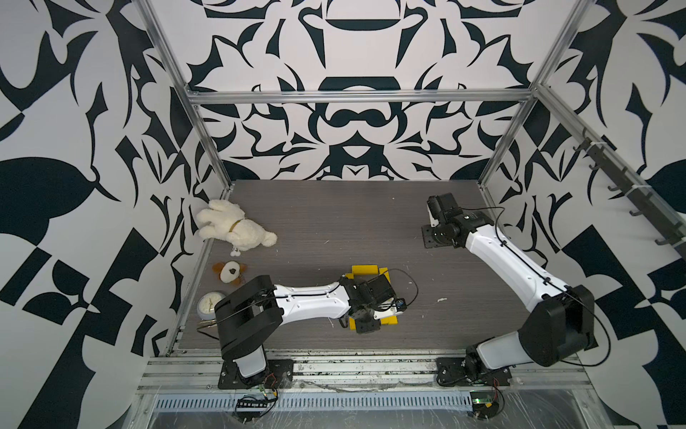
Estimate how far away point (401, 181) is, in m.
1.269
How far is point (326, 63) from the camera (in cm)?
87.5
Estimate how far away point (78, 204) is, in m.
0.573
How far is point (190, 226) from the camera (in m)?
1.002
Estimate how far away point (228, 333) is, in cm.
44.7
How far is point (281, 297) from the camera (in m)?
0.477
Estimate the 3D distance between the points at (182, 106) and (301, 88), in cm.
42.3
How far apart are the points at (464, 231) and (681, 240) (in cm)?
38.9
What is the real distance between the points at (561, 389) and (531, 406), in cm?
10.5
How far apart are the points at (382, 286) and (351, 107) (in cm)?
66.5
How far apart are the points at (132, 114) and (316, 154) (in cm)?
62.9
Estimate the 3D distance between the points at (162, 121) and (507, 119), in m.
1.206
